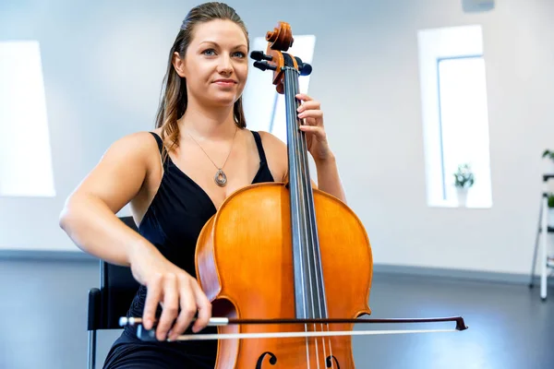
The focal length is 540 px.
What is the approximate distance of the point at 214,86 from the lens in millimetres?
1222

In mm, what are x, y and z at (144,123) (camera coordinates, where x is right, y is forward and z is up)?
(-1497, 6070, 694)

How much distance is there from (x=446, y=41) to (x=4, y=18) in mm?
4989

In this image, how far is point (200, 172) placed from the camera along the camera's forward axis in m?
1.27

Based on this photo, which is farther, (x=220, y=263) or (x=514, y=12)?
(x=514, y=12)

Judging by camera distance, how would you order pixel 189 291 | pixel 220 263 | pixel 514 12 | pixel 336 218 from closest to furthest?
pixel 189 291 < pixel 220 263 < pixel 336 218 < pixel 514 12

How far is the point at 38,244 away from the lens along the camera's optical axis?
6340mm

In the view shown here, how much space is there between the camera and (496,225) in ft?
16.0

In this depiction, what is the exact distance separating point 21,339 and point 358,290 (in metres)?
2.74

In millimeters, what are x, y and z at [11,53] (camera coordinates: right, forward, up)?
(-3154, 6383, 1552)

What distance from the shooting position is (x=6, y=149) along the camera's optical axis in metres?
6.44

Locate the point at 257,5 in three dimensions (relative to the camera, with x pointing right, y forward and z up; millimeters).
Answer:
(-207, 5613, 1867)

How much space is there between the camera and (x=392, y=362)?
2830 millimetres

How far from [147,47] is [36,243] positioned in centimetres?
264

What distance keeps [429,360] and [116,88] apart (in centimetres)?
465

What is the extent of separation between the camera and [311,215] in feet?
3.65

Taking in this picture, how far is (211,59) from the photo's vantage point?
122 centimetres

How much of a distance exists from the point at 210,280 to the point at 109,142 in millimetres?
5442

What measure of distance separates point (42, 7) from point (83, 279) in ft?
10.7

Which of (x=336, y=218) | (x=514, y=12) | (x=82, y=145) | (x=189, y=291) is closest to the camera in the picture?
(x=189, y=291)

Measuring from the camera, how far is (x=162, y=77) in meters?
6.02

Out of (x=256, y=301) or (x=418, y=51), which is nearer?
(x=256, y=301)

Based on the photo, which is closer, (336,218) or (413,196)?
(336,218)
